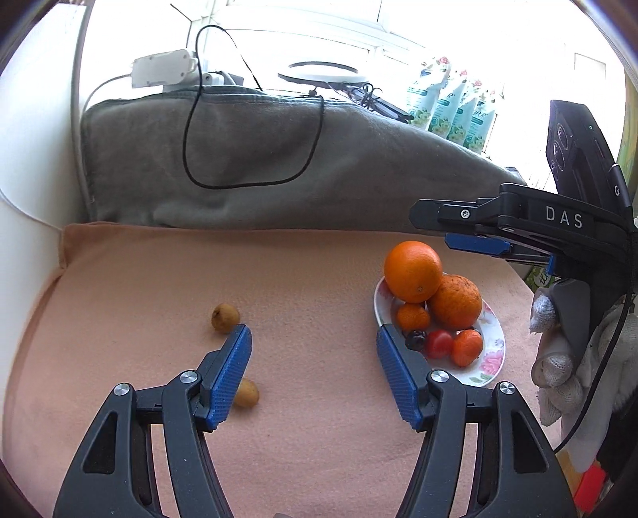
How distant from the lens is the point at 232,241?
1.043ft

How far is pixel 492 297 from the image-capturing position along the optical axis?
0.334 m

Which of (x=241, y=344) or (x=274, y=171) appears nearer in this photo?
(x=241, y=344)

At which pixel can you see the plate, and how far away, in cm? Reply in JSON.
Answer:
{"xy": [492, 358], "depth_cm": 20.7}

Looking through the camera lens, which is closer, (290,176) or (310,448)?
(310,448)

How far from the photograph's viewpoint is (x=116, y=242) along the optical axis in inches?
10.21

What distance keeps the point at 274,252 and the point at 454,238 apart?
0.217 m

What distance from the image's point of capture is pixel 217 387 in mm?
70

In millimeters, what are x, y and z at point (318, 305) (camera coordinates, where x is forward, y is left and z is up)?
(265, -5, -44)

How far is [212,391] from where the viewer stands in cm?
6.7

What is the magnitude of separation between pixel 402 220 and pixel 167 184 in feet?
1.159

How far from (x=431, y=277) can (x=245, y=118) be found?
0.260 m

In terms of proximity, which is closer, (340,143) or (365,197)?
(340,143)

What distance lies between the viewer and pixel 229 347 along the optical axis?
0.303 ft

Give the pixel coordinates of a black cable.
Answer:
[255, 184]

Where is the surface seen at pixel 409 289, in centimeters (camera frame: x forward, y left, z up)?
(22.4, -9.2, -2.4)

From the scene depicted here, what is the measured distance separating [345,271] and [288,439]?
0.704 feet

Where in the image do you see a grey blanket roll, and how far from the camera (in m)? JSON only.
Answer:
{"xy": [247, 159], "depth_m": 0.265}

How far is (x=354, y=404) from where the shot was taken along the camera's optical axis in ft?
0.600

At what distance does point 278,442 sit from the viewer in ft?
0.483
